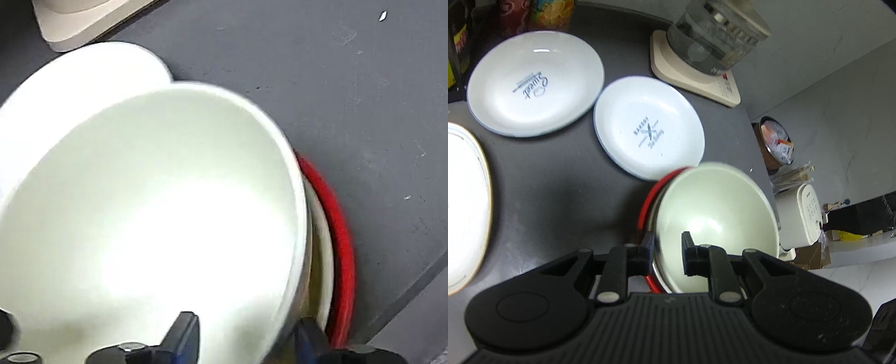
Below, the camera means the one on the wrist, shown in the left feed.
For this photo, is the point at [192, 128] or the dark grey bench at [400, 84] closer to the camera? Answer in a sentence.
Of the dark grey bench at [400, 84] and the point at [192, 128], the one nearer the lens is the point at [192, 128].
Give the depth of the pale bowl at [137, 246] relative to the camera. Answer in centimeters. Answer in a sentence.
Along the camera's viewing axis, the pale bowl at [137, 246] is 20.9 cm out.
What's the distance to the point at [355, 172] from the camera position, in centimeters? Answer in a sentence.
The distance between the lens and the point at [355, 172] is 29.4 cm.
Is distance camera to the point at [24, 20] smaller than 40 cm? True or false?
False.
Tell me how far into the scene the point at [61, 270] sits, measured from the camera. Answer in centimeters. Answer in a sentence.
The estimated depth of the point at [61, 270] from the camera is 20.2 cm.
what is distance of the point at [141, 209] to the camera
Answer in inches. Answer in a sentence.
The point at [141, 209] has a depth from the camera of 8.2 in.
